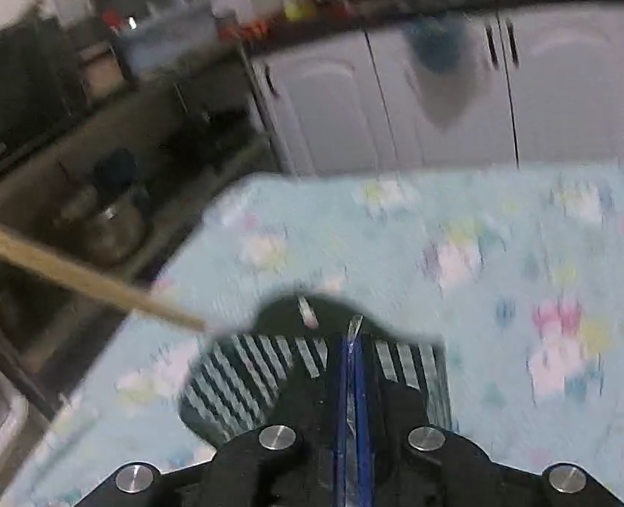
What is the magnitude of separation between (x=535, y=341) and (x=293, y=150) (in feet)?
4.591

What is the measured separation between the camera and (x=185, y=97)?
167.3 centimetres

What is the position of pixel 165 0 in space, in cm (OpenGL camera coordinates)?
(-51.7, 85.2, -132.5)

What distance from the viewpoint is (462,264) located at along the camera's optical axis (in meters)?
0.496

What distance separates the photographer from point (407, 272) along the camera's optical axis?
51.8 cm

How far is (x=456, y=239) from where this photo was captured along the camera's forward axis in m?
0.538

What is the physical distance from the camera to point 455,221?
1.857 ft

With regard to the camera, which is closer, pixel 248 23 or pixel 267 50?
pixel 267 50

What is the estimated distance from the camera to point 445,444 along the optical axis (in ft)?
0.251

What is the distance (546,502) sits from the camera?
0.061m

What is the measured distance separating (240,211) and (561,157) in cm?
108.5

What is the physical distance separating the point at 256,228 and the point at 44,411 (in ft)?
2.323

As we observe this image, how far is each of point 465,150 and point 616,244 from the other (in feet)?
3.477

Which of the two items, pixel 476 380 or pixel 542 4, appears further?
pixel 542 4

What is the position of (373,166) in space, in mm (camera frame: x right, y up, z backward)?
(219, 311, -1597)

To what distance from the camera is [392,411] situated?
91 mm

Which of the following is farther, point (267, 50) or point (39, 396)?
point (267, 50)

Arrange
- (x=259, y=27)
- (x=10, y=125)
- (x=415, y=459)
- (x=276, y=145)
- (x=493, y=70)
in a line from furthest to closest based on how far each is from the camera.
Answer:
(x=276, y=145) > (x=259, y=27) > (x=493, y=70) > (x=10, y=125) > (x=415, y=459)

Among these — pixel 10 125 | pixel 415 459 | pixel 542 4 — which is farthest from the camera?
pixel 542 4

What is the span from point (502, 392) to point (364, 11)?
1.335 metres

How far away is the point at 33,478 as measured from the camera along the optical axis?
416 millimetres

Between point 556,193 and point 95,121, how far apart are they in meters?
0.972

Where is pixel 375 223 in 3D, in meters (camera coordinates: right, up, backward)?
(0.087, 0.041, -0.623)
